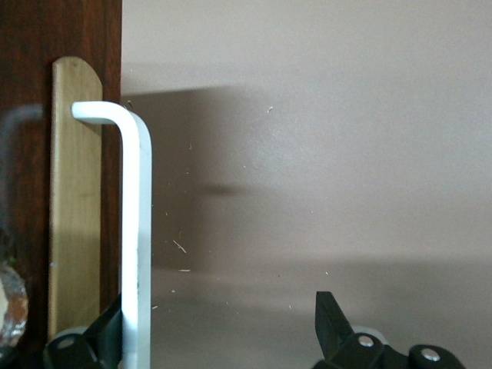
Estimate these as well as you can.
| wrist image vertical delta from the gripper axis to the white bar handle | 9.9cm up |
